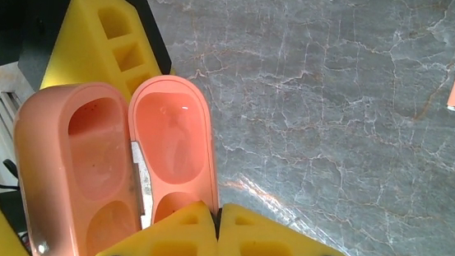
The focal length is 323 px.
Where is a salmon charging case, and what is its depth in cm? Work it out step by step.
Pixel: (77, 168)
Opposite edges: (23, 195), (214, 169)
Span in the image = √((214 - 23)² + (195 - 169)²) = 193 px
Actual span ≈ 5.0 cm
Depth = focal length · actual span / span in the image = 323 · 5.0 / 193 = 8.4 cm
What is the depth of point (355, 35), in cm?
20.8
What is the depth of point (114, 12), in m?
0.103
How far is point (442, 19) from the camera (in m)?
0.178
